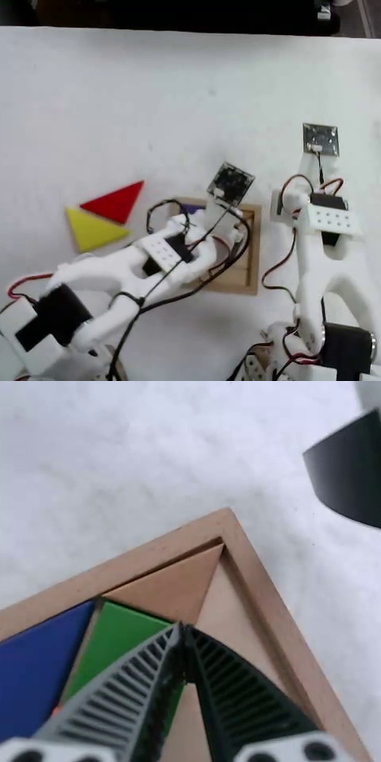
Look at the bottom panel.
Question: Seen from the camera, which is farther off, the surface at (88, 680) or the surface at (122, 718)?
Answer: It would be the surface at (88, 680).

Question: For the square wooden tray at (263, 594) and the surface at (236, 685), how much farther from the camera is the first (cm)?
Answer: Roughly 4.3 centimetres.

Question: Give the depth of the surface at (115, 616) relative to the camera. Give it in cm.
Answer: I'd say 12.6 centimetres.

